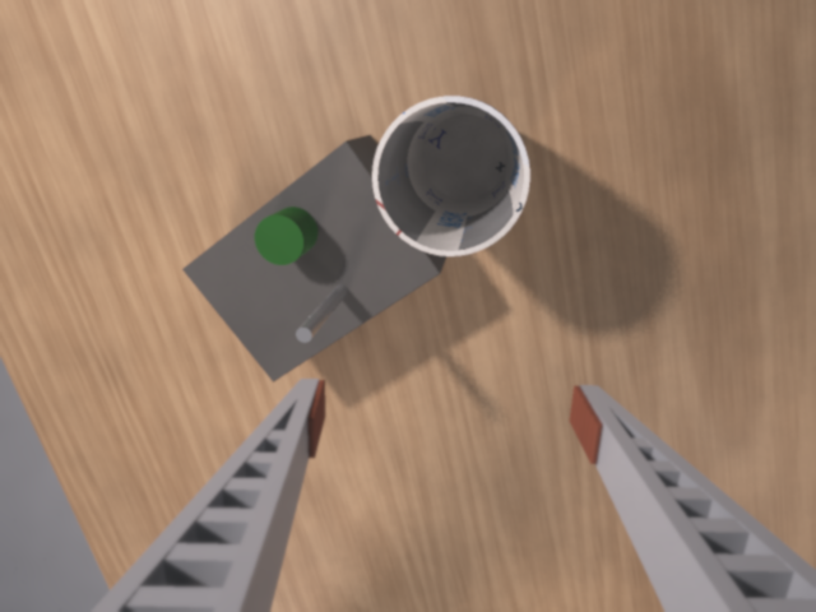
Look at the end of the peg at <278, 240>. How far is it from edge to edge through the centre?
approx. 2.3 centimeters
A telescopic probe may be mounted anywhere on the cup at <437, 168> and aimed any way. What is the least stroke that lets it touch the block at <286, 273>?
approx. 0.6 centimeters
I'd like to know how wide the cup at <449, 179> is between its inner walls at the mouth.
approx. 5.6 centimeters
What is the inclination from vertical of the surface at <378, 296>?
approx. 90 deg
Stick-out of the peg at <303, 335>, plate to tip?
approx. 5.9 centimeters
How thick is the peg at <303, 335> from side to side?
approx. 0.7 centimeters
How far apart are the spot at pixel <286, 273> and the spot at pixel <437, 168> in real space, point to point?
approx. 9.7 centimeters
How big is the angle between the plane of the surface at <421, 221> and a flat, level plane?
approx. 88 deg
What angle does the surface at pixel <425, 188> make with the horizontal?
approx. 81 deg
